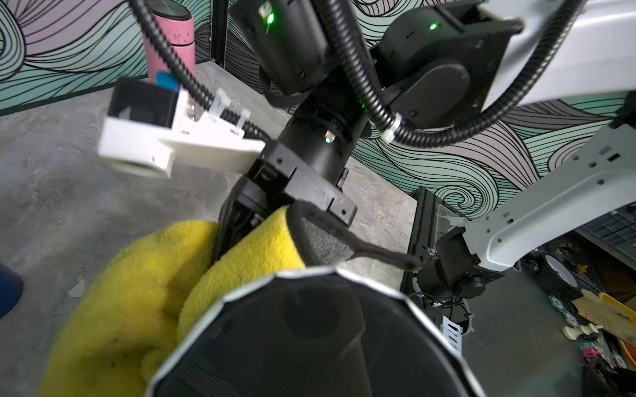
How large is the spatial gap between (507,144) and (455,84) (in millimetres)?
538

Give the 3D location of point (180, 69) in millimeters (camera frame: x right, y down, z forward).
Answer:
(-78, -69, 130)

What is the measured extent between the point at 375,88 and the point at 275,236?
10.4 centimetres

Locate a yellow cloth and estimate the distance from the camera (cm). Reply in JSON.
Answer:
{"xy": [129, 300], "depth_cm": 10.3}

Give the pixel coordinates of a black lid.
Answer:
(308, 339)

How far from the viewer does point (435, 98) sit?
149 mm

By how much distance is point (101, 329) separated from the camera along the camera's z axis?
9.4 cm

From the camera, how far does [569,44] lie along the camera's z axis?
0.468 feet

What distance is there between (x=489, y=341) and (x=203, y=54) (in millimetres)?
971

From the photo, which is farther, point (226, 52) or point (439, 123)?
point (226, 52)

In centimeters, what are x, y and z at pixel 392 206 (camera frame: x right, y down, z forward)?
(18.6, 2.0, 58.6)

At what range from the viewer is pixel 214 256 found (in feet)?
0.432

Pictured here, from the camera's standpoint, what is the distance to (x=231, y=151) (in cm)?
14.2

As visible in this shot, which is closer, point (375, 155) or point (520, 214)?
point (520, 214)

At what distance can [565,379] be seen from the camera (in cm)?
46.9

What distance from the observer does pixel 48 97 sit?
0.429m

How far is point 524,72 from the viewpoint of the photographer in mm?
138

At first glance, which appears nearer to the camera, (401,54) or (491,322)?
(401,54)

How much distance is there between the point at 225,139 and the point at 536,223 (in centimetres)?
34.8
